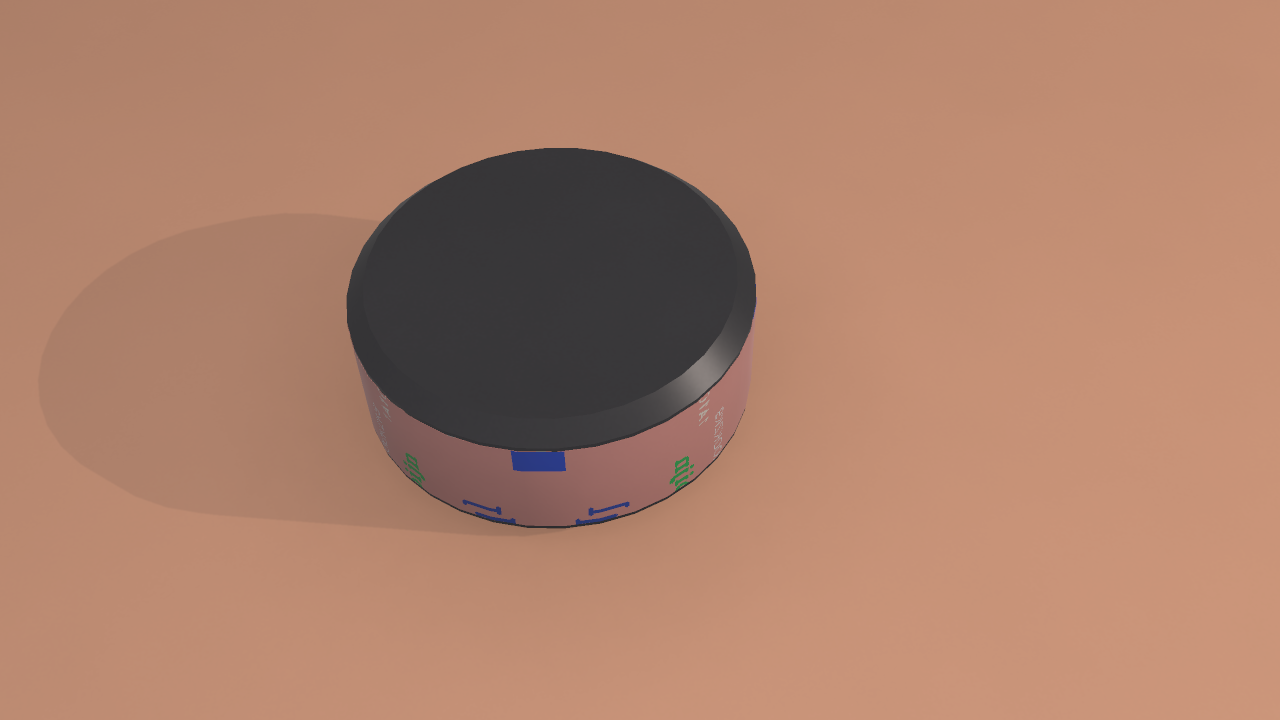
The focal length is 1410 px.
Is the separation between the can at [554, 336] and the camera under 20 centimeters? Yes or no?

No.

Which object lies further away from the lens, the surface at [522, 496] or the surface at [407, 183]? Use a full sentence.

Of the surface at [522, 496] and the surface at [407, 183], the one sitting further away is the surface at [407, 183].

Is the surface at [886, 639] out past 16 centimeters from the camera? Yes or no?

Yes.

